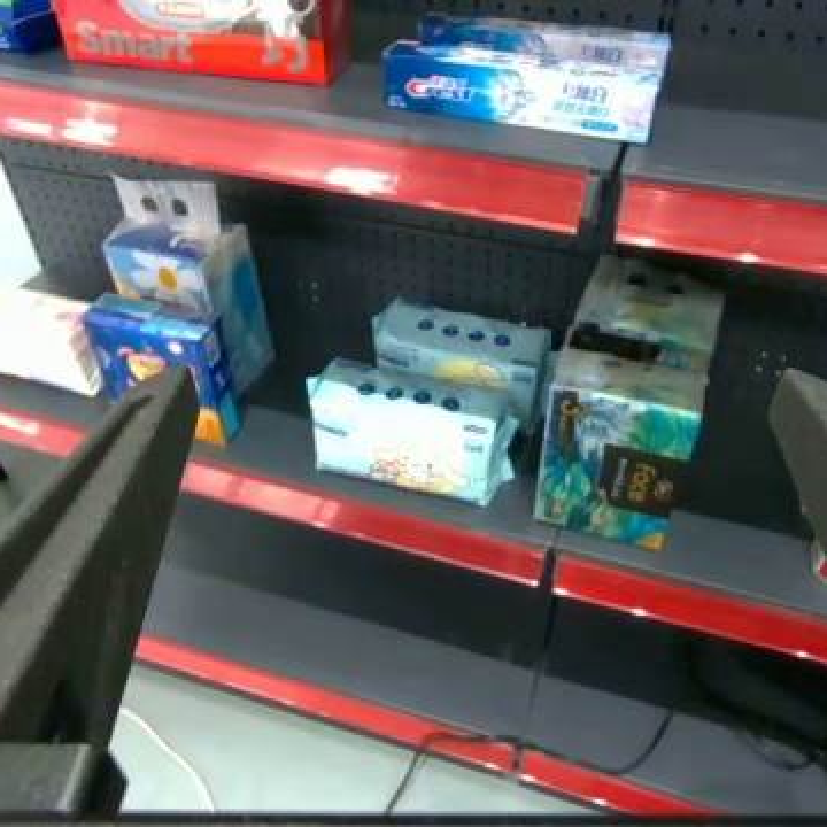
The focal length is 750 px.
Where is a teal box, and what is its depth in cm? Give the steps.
Pixel: (625, 405)
Edge pixels: (547, 422), (687, 461)
Span in pixels = sqrt((687 - 547)^2 + (461 - 422)^2) = 145 px
Actual span ≈ 12.9 cm
Distance = focal length * actual span / span in pixels = 750 * 12.9 / 145 = 66.7 cm
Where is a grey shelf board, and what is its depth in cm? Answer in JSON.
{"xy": [743, 561], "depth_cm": 75.6}
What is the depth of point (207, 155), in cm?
56.8
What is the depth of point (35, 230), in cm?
105.0
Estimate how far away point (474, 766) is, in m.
1.043
